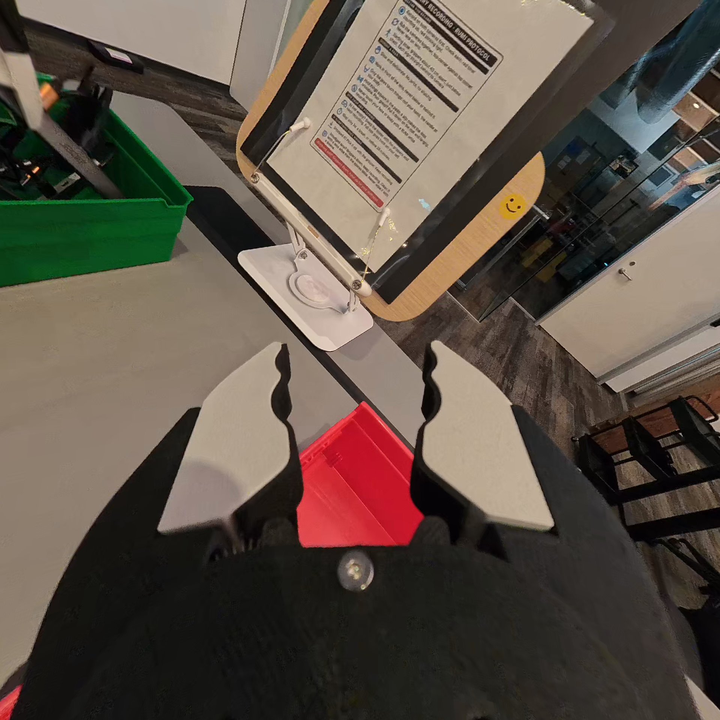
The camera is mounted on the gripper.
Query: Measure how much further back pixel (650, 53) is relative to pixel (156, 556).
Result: around 154.4 inches
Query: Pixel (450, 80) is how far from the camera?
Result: around 12.1 inches
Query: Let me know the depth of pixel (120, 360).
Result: around 12.2 inches
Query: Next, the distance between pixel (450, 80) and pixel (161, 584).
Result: around 17.0 inches
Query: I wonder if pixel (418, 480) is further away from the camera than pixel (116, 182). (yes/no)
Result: no
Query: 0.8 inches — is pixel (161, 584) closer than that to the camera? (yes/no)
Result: no
